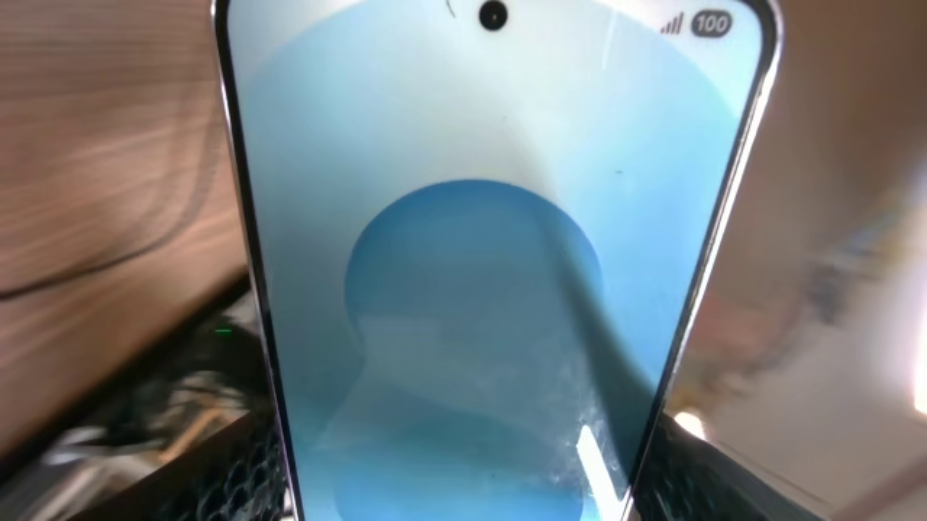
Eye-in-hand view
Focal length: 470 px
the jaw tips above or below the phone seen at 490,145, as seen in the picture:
below
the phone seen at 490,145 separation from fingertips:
5.9 centimetres
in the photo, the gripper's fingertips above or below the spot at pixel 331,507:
above
